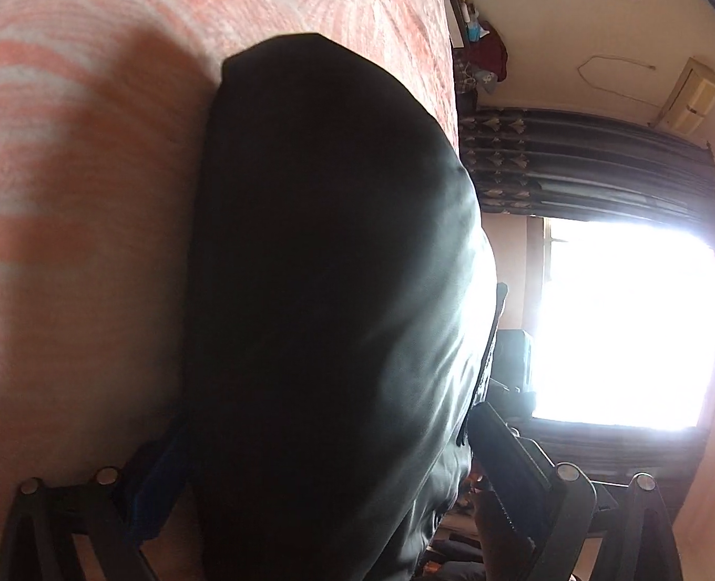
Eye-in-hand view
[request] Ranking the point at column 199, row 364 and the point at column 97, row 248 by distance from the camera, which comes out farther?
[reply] the point at column 199, row 364
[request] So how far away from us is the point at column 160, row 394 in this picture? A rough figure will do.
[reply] 8 centimeters
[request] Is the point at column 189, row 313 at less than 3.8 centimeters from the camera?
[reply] no
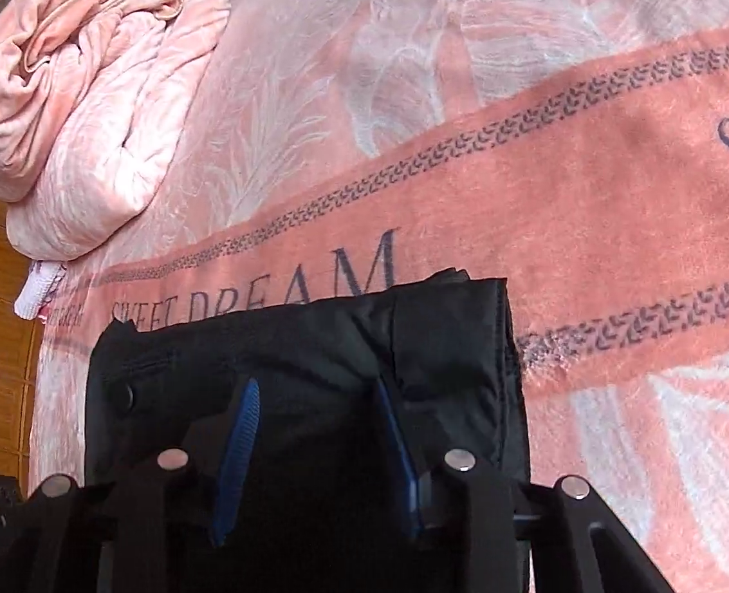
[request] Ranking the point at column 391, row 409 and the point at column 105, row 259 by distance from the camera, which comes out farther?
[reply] the point at column 105, row 259
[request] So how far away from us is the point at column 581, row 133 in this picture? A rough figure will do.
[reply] 16 centimeters
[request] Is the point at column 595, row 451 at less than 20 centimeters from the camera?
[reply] yes
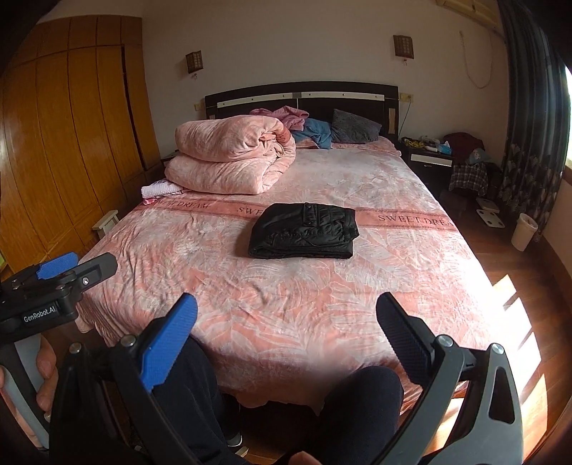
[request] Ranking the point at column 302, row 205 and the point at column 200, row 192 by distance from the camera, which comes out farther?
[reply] the point at column 200, row 192
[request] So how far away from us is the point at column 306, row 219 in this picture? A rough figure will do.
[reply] 70 centimeters
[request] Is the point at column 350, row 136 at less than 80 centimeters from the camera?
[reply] no
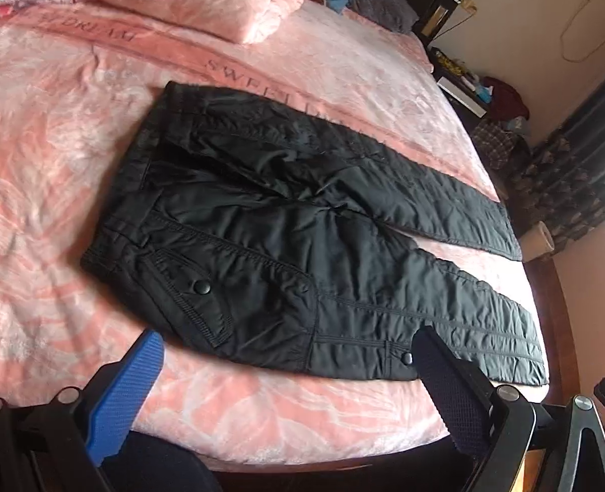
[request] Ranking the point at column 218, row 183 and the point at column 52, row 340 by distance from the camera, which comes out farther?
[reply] the point at column 218, row 183
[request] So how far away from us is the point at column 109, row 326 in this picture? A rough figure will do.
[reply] 24 centimeters
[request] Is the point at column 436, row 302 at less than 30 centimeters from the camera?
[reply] no
